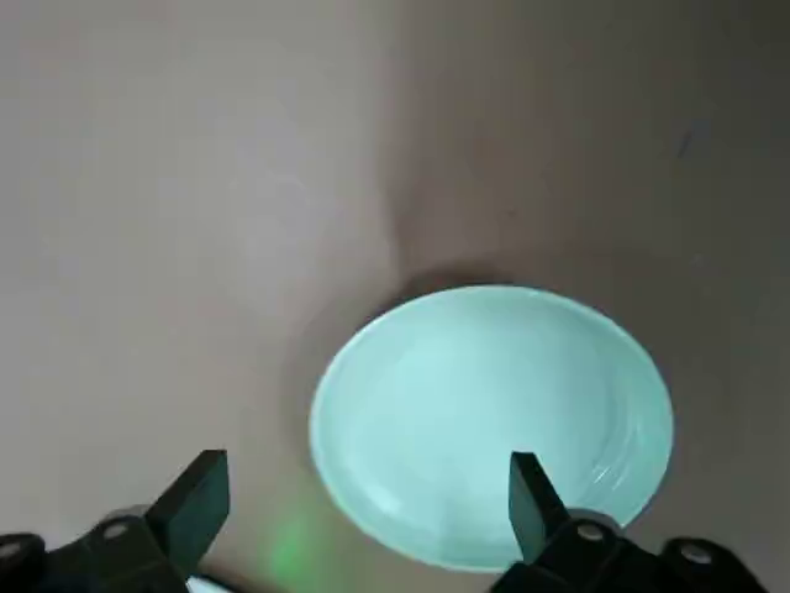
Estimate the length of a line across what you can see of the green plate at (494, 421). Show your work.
Physical size ≈ 20.2 cm
Edges: (323, 484), (653, 364)
Apparent size = sqrt((653 - 323)^2 + (484 - 364)^2) = 351 px
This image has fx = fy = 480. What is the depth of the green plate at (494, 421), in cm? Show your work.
Depth = focal length * physical size / apparent size = 480 * 20.2 / 351 = 27.6 cm
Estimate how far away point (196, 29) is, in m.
0.22
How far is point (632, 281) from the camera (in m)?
0.25
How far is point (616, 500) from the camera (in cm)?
29.3
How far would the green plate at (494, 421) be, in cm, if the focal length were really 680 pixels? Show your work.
Depth = focal length * physical size / apparent size = 680 * 20.2 / 351 = 39.1 cm
